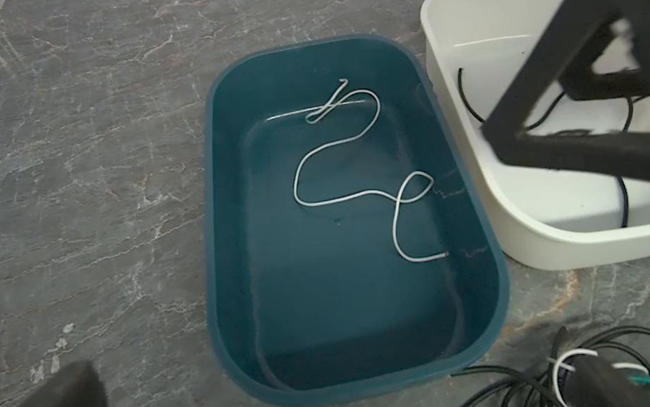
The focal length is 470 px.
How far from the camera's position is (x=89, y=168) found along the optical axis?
408mm

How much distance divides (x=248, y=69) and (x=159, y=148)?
0.355 feet

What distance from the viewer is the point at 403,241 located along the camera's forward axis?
34.7cm

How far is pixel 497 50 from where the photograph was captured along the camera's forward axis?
437 mm

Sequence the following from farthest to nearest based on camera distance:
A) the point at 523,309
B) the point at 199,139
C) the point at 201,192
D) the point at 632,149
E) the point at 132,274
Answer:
the point at 199,139 > the point at 201,192 > the point at 132,274 > the point at 523,309 > the point at 632,149

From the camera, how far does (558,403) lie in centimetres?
27.2

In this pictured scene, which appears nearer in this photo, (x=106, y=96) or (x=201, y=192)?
(x=201, y=192)

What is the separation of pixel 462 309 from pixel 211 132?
199 millimetres

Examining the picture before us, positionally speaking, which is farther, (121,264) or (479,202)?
(121,264)

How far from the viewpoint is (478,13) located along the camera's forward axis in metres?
0.419

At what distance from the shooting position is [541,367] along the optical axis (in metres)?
0.304

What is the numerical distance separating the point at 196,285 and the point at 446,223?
0.181 metres

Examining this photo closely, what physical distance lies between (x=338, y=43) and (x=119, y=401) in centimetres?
27.7

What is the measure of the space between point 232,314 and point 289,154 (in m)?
0.143

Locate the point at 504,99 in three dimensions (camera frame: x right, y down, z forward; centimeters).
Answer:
(5.8, -3.2, 15.0)

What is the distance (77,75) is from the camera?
0.470 metres

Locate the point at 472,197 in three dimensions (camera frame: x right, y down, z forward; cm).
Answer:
(8.9, -0.5, 28.9)

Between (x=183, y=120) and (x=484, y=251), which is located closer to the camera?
(x=484, y=251)

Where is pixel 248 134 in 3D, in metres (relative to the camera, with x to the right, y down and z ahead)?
(-0.065, -0.057, 0.400)

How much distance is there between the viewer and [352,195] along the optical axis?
36.5 centimetres

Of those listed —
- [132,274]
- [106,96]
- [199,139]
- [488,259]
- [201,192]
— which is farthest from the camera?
[106,96]

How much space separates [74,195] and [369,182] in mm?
242

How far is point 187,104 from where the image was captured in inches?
17.18
